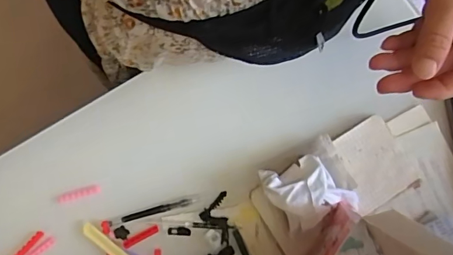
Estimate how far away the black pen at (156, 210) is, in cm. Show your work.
Edges: (108, 223), (196, 199)
Real size parallel to the image plane ≈ 10.2 cm
Size in the image = sqrt((196 - 108)^2 + (223 - 199)^2) = 91 px
Focal length ≈ 440 px
Depth = focal length * real size / size in the image = 440 * 10.2 / 91 = 49.3 cm
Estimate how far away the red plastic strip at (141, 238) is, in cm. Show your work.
Edges: (123, 246), (159, 226)
Real size parallel to the image plane ≈ 4.5 cm
Size in the image = sqrt((159 - 123)^2 + (246 - 226)^2) = 41 px
Depth = focal length * real size / size in the image = 440 * 4.5 / 41 = 48.3 cm
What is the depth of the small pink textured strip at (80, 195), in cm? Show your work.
Edges: (56, 200), (100, 187)
Real size parallel to the image plane ≈ 5.2 cm
Size in the image = sqrt((100 - 56)^2 + (200 - 187)^2) = 46 px
Depth = focal length * real size / size in the image = 440 * 5.2 / 46 = 49.7 cm
